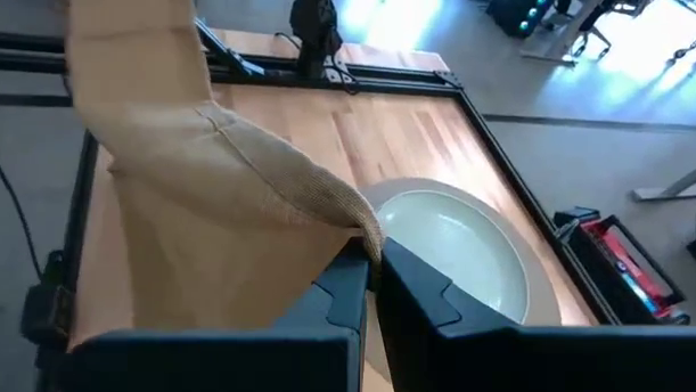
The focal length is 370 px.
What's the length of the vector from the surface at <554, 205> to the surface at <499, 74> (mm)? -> Just about 1294 mm.
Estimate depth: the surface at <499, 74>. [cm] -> Somewhere near 285.1 cm.
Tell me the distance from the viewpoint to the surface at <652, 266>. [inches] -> Looks like 50.2 in.
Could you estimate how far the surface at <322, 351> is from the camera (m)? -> Roughly 0.035 m from the viewpoint.
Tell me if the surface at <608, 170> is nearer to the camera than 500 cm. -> Yep.
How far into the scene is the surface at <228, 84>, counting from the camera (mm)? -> I'd estimate 698 mm.
